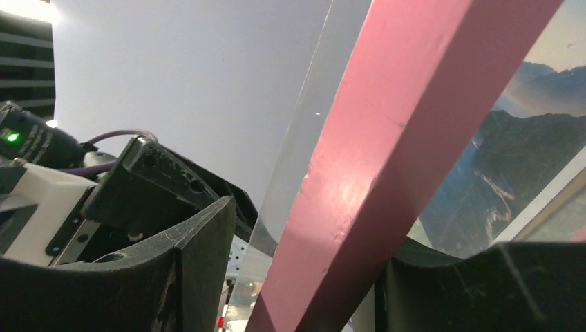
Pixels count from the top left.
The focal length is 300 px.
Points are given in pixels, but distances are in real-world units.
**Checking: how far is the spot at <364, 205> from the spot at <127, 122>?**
86.1 centimetres

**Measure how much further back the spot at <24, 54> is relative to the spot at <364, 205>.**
200.7 centimetres

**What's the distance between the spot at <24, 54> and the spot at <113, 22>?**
207.3 centimetres

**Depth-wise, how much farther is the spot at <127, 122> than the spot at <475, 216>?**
36.6 centimetres

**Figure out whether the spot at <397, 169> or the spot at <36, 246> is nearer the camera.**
the spot at <397, 169>

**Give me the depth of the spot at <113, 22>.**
69.4 centimetres

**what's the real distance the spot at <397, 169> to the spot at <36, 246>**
21.3 centimetres

